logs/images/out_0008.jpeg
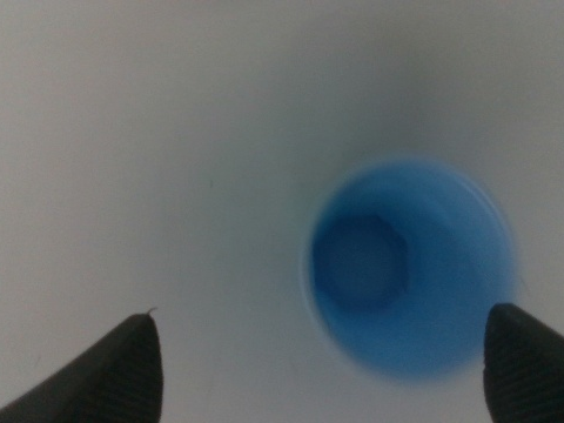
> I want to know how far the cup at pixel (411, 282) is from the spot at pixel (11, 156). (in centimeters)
18.7
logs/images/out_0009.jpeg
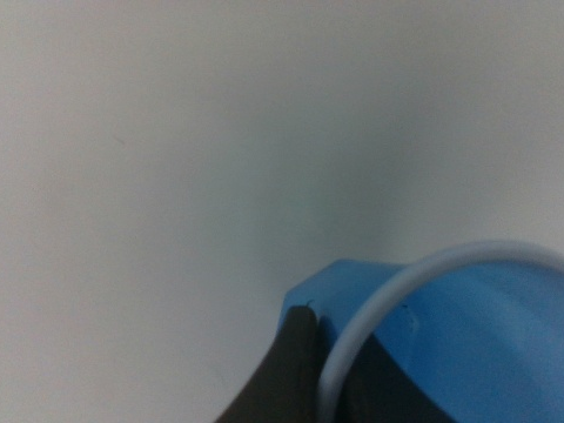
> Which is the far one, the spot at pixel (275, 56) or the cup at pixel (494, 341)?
spot at pixel (275, 56)
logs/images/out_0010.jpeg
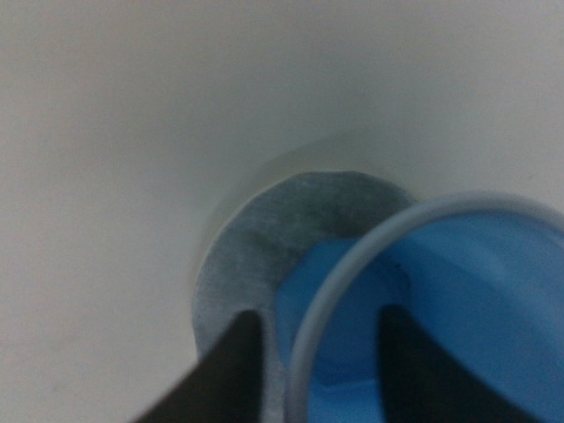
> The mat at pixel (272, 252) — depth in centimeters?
16.8
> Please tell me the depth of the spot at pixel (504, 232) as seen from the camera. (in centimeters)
18.2
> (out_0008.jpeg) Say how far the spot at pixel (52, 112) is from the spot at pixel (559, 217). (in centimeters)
24.0
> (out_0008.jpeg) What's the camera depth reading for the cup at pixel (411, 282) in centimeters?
24.1
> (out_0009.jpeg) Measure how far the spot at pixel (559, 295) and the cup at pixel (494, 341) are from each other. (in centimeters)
6.5
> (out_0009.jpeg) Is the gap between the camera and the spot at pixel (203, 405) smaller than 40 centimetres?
Yes
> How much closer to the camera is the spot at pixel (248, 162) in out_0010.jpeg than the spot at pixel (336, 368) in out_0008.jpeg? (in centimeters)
7.0
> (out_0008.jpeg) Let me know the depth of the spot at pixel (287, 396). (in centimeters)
23.5
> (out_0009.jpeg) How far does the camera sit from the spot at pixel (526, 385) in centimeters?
16.6
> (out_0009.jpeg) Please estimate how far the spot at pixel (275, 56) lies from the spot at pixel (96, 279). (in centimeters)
10.3
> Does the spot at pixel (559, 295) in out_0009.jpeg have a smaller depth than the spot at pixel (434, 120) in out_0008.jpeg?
Yes
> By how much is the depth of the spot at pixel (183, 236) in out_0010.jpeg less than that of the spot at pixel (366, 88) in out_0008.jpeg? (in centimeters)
8.8
